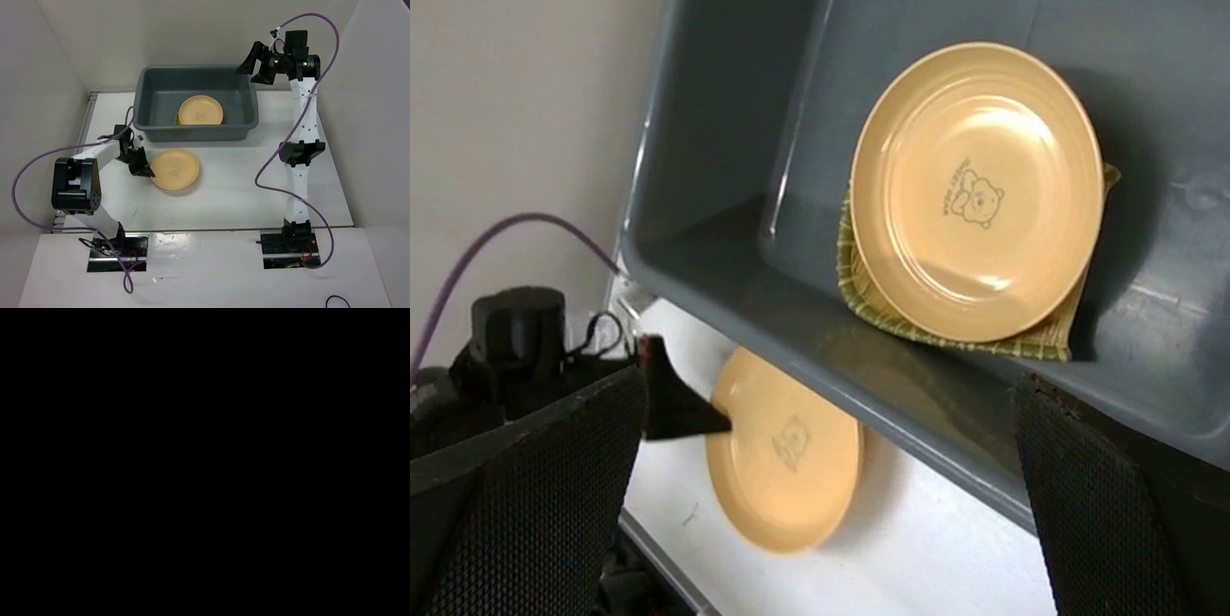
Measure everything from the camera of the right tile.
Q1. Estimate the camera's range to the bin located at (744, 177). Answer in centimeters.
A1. 60.1 cm

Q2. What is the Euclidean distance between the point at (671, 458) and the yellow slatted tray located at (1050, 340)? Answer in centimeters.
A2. 50.6 cm

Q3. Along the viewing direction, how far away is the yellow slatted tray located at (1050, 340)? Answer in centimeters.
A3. 40.3 cm

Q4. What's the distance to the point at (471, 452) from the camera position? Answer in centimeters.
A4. 9.6 cm

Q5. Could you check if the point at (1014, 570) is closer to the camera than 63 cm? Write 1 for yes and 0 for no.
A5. 1

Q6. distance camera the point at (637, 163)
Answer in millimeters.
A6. 544 mm

